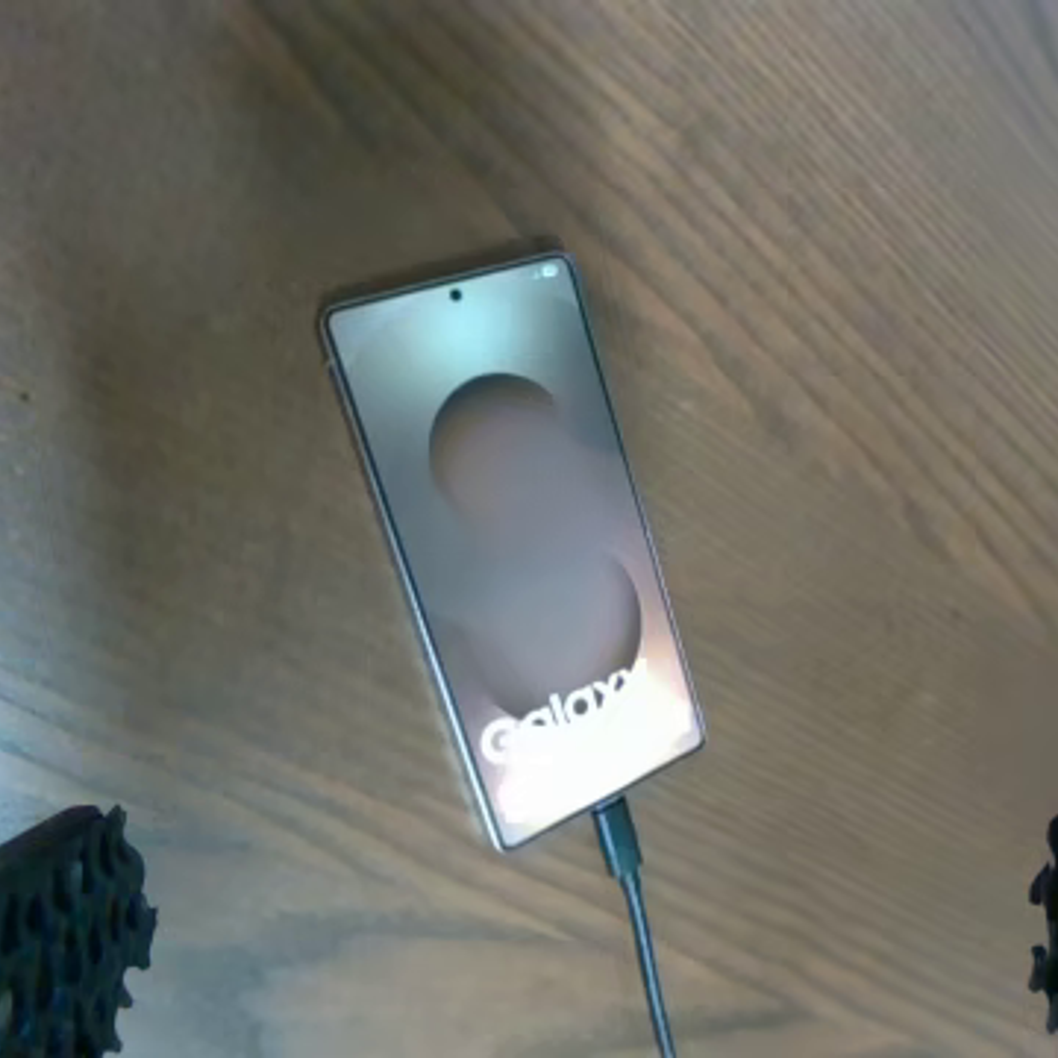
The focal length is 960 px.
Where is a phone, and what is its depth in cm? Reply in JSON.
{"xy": [459, 354], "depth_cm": 26.6}
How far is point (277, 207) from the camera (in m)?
0.25
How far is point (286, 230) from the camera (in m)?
0.25
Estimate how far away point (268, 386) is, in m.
0.25
